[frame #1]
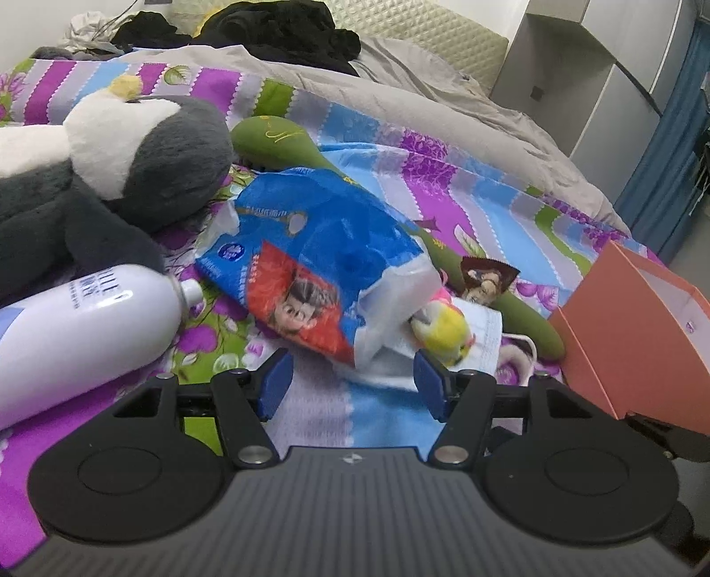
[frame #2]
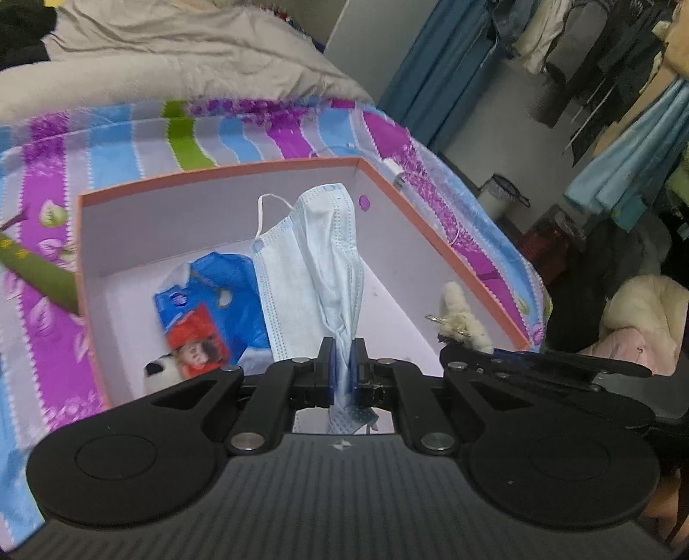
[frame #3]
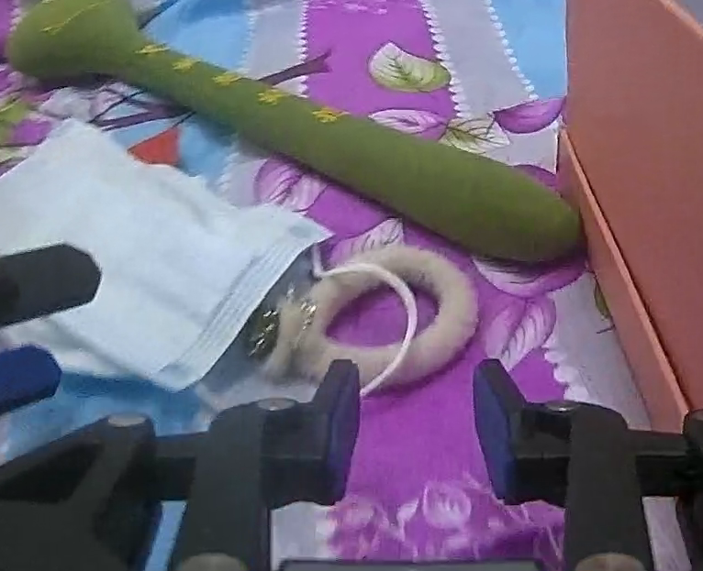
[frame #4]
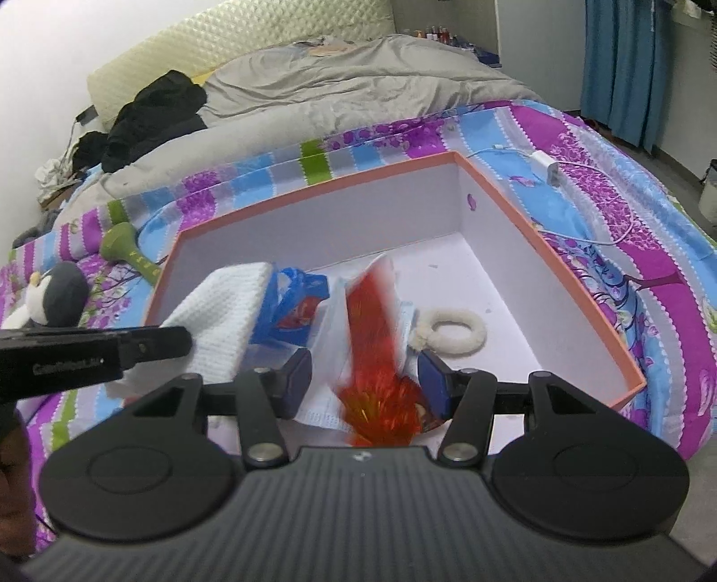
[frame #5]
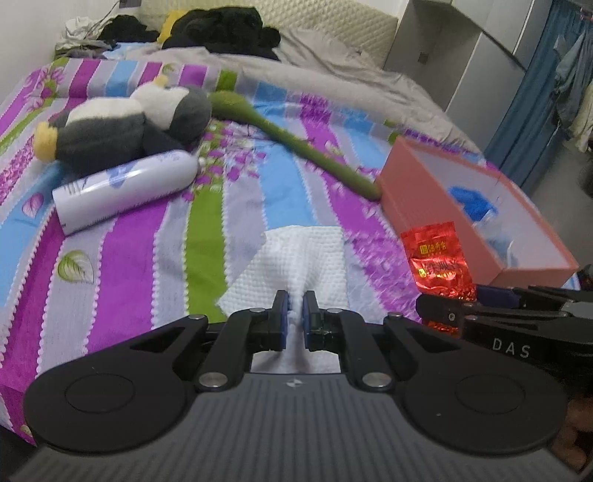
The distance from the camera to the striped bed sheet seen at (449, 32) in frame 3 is thirty-eight centimetres.
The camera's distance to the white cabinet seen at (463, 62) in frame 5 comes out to one hundred forty-nine centimetres.
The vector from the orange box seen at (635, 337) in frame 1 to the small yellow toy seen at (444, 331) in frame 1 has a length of seventeen centimetres.
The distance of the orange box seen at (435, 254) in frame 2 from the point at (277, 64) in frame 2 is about sixty-one centimetres.
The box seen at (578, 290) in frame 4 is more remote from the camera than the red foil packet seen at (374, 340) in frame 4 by four centimetres.
